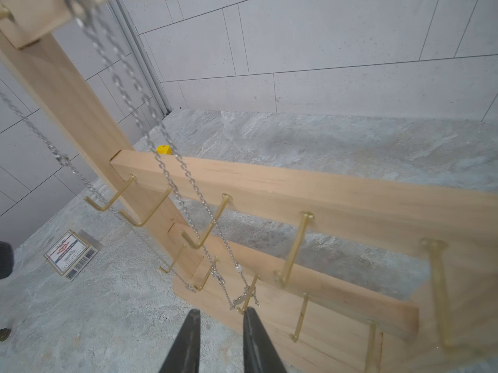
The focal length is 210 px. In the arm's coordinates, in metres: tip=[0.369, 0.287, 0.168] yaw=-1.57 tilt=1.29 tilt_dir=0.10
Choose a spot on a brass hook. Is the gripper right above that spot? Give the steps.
Brass hook: at (307, 219)
Going straight down, the gripper lands: below the picture
Gap right in the picture ≈ 0.045 m
Gap up in the picture ≈ 0.024 m
Picture right, in the arm's axes = (cos(yaw), sin(yaw)) = (cos(-1.57), sin(-1.57)) = (0.001, -1.000)
Picture up, in the arm's axes = (-sin(yaw), cos(yaw)) = (1.000, 0.001)
Move = gap right × picture right + gap up × picture up = 0.045 × (0.001, -1.000) + 0.024 × (1.000, 0.001) = (0.024, -0.045) m
New position = tip + move = (0.369, 0.287) + (0.024, -0.045) = (0.393, 0.242) m
Distance to move = √(0.024² + (-0.045)²) = 0.051 m
Lined up (within 0.02 m)? 0.051 ≥ 0.02, so no
